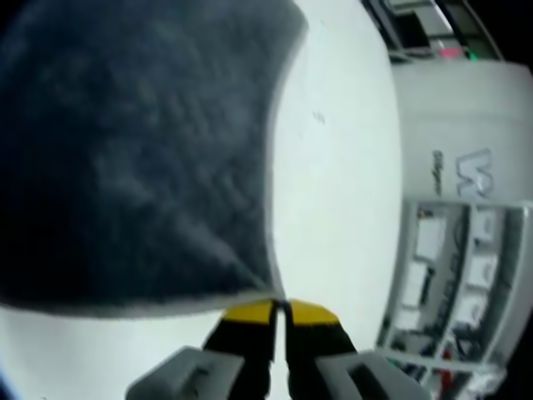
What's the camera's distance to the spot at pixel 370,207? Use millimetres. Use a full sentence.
In camera coordinates, the spot at pixel 370,207 has a depth of 384 mm.
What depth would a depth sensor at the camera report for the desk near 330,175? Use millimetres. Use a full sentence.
The distance between the camera and the desk near 330,175 comes out to 261 mm.
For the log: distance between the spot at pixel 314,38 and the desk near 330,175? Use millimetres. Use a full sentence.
The spot at pixel 314,38 and the desk near 330,175 are 213 mm apart.
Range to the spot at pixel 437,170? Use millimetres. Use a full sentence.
The distance between the lens and the spot at pixel 437,170 is 1709 mm.
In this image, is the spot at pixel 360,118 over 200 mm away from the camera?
Yep.
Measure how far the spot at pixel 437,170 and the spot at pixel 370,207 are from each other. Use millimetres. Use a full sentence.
The vector from the spot at pixel 437,170 to the spot at pixel 370,207 has a length of 2143 mm.
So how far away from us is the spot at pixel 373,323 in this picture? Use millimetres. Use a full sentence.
The distance between the camera and the spot at pixel 373,323 comes out to 525 mm.
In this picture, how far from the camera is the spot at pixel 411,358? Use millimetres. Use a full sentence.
Looking through the camera, the spot at pixel 411,358 is about 1157 mm away.
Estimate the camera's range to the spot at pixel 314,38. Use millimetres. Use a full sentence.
The spot at pixel 314,38 has a depth from the camera of 240 mm.
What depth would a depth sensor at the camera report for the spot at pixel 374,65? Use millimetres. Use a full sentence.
The distance between the lens and the spot at pixel 374,65 is 464 mm.
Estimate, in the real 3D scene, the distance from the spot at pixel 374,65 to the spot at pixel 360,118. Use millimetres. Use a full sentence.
A straight line from the spot at pixel 374,65 to the spot at pixel 360,118 would be 304 mm long.
